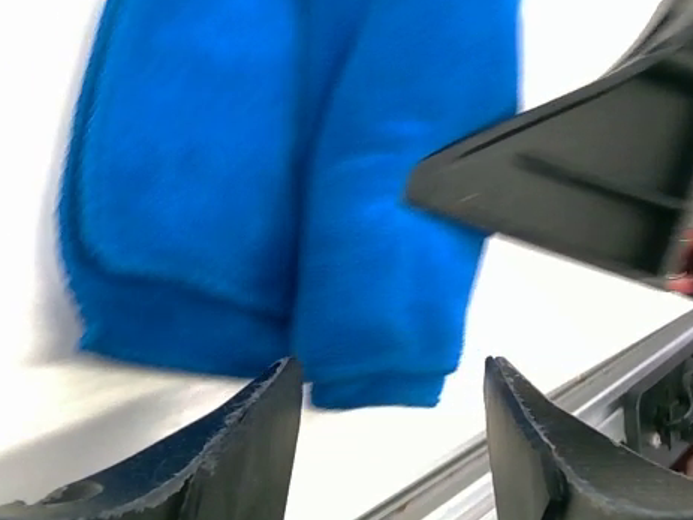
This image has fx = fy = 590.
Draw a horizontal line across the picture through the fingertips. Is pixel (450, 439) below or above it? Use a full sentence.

Pixel (450, 439) appears below the fingertips in the picture.

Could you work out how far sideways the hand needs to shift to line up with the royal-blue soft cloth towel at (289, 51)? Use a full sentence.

The left/right gap between the gripper fingers and the royal-blue soft cloth towel measures 31 millimetres left.

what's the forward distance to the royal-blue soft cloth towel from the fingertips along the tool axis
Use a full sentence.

The along-axis distance from the fingertips to the royal-blue soft cloth towel works out to 89 millimetres.

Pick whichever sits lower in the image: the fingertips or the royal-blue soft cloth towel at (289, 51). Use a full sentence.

In the image, the fingertips appear lower than the royal-blue soft cloth towel at (289, 51).

